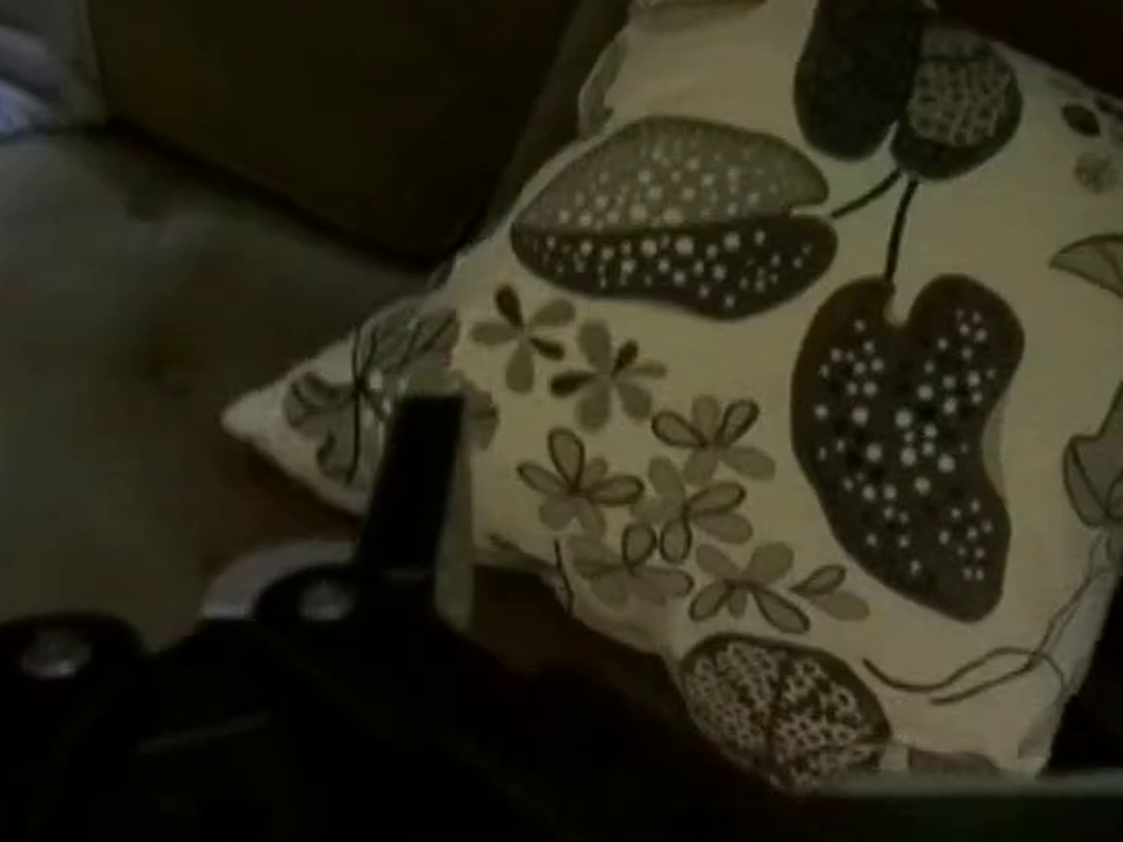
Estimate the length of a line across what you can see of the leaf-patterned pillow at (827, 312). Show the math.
True size ≈ 32.9 cm
Opposite edges: (604, 631), (1011, 49)
Size in pixels = √((1011 − 604)² + (631 − 49)²) = 710 px
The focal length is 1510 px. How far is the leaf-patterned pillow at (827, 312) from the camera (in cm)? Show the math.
Distance from the camera = focal length × true size ÷ size in pixels = 1510 × 32.9 ÷ 710 = 70.0 cm
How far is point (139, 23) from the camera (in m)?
0.895
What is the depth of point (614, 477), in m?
0.663
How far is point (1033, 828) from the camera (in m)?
0.094
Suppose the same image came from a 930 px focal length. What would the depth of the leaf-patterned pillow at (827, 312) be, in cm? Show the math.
Distance from the camera = focal length × true size ÷ size in pixels = 930 × 32.9 ÷ 710 = 43.1 cm
